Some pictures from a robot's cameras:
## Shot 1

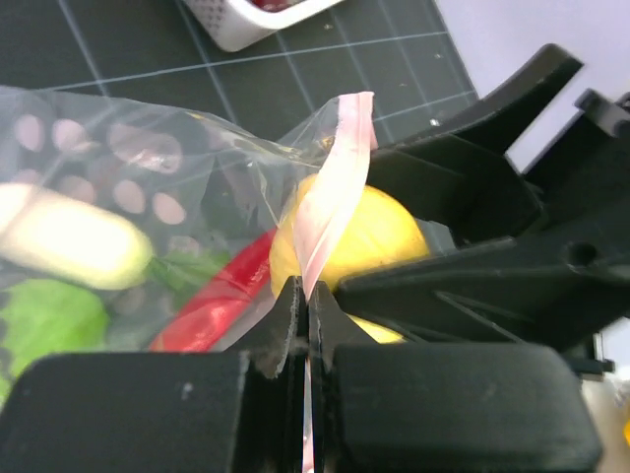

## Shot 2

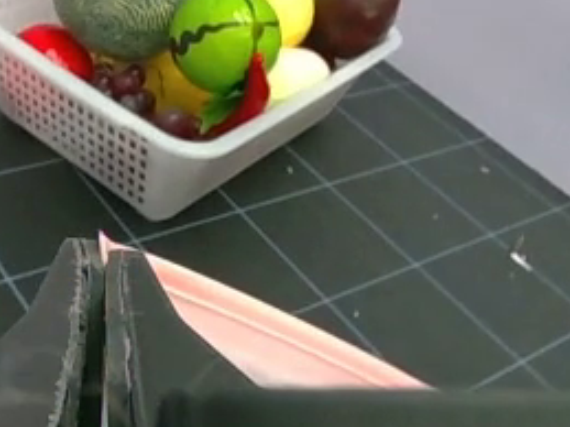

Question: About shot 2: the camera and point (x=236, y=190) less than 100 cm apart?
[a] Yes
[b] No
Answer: a

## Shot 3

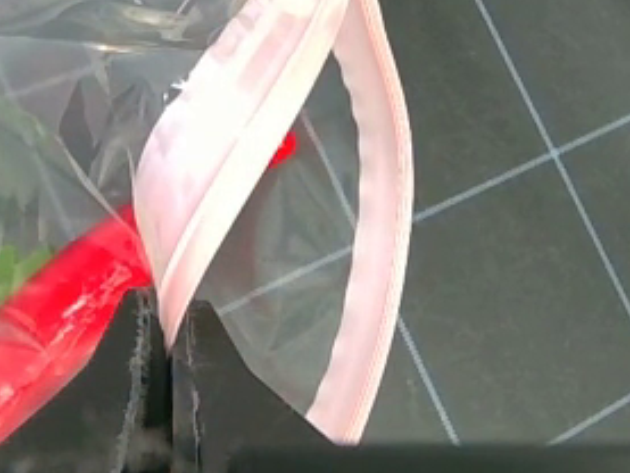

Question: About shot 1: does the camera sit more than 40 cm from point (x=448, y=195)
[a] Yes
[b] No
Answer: b

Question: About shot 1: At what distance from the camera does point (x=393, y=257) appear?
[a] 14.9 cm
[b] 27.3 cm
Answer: a

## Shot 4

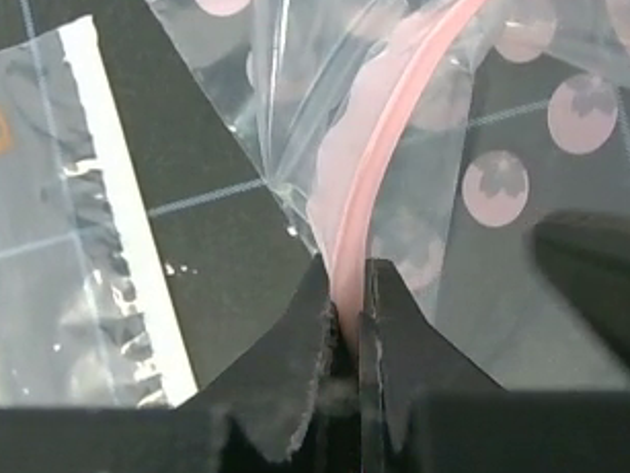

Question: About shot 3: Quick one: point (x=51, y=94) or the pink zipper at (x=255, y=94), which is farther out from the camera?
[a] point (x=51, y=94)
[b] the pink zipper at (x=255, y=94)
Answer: a

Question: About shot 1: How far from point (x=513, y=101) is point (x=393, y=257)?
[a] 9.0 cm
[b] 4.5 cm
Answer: a

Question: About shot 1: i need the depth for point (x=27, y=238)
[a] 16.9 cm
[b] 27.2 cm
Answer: b

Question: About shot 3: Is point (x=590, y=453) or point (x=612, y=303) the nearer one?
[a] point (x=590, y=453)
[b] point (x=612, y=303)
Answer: a

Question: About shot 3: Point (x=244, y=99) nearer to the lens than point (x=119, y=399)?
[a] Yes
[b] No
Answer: b

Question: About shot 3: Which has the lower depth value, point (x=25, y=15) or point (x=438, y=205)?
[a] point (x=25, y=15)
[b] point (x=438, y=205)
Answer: a

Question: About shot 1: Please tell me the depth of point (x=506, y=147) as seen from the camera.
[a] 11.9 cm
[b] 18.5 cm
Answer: b

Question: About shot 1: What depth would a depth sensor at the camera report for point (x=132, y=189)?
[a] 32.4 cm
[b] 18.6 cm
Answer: a

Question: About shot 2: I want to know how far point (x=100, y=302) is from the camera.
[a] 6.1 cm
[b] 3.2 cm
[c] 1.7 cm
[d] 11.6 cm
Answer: d

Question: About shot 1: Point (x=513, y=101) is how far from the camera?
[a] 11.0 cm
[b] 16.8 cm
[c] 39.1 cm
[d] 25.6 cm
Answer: b

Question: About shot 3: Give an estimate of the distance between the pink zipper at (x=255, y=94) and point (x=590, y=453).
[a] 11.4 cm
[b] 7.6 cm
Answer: a

